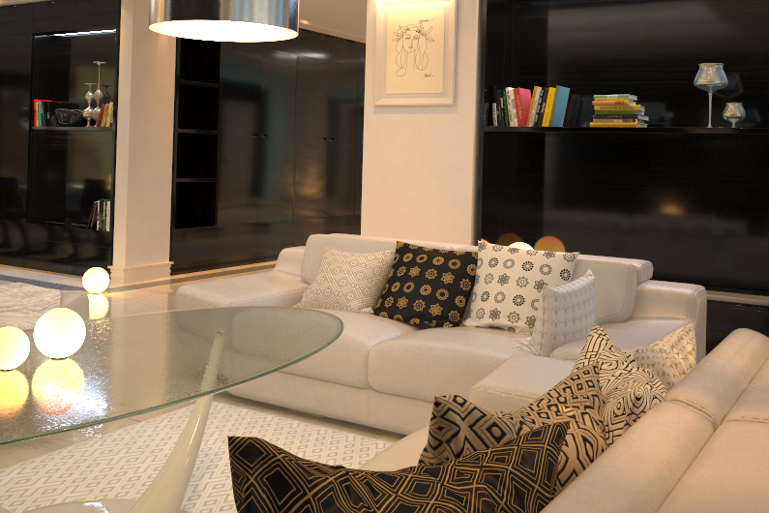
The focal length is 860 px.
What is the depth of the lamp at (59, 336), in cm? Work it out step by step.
Endpoints: (33, 333), (85, 333)
Real size: about 15.3 cm
Apparent size = 85 - 33 = 52 px
Depth = focal length * real size / apparent size = 860 * 15.3 / 52 = 253.0 cm
